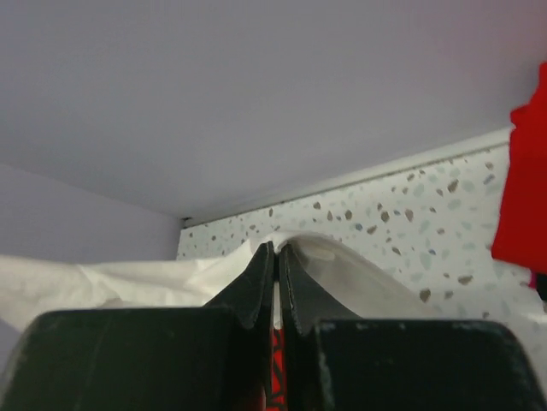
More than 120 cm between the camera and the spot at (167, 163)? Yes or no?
No
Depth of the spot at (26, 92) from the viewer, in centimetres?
Roughly 47.7 cm.
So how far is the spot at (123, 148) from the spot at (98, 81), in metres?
It's about 0.190 m.
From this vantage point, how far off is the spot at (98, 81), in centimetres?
Roughly 44.2 cm.
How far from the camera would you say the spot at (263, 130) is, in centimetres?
I'd say 52.3 cm.
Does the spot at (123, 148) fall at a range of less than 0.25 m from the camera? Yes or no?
No
